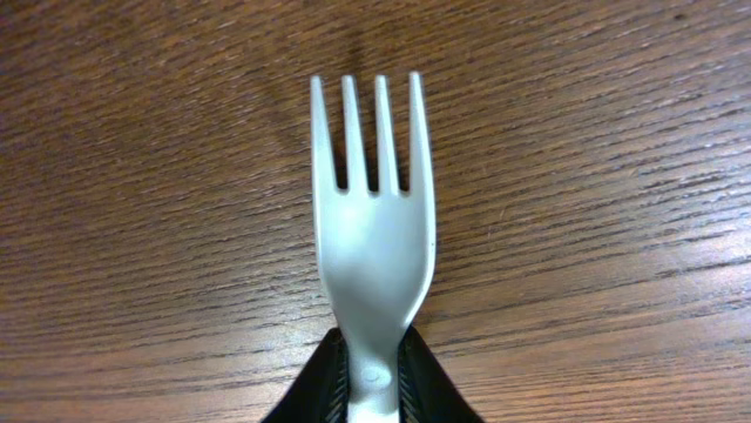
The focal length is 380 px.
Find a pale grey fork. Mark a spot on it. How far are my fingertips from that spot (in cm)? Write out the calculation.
Where the fingertips would meet: pixel (373, 347), depth ≈ 9.5 cm
Pale grey fork: pixel (373, 225), depth ≈ 8.2 cm
Forward = object depth - fingertip depth = 8.2 - 9.5 = -1.3 cm
Right of the fingertips ≈ 0.0 cm
Down from the fingertips ≈ -3.1 cm
Total distance = sqrt(forward^2 + right^2 + down^2) = sqrt((-1.3)^2 + 0.0^2 + (-3.1)^2) = 3.4 cm
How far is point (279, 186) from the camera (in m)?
0.088
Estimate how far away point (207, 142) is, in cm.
8.6
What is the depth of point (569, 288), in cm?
8.6
